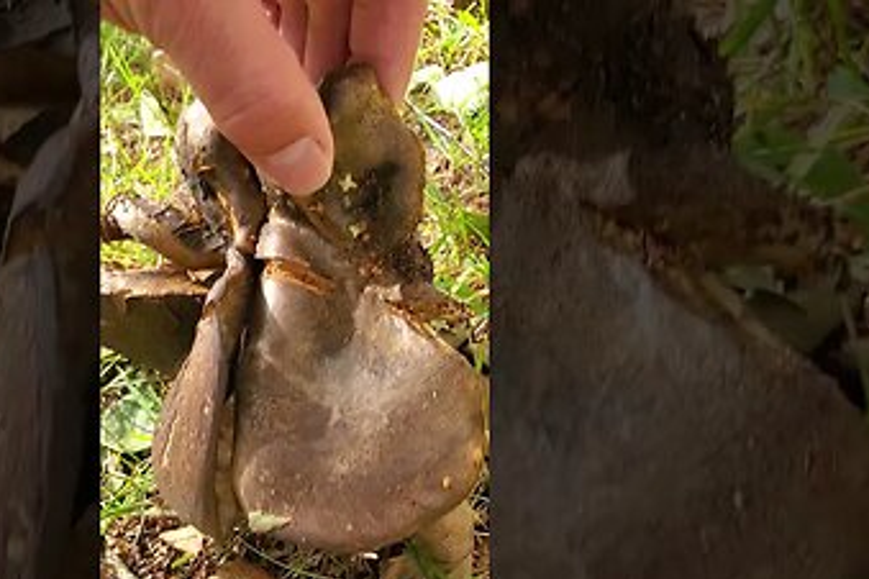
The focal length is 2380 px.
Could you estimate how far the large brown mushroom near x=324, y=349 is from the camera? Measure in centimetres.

94.6 cm

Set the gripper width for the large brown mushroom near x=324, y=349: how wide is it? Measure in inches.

4.2 in

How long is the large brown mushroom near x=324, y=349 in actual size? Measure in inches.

7.4 in

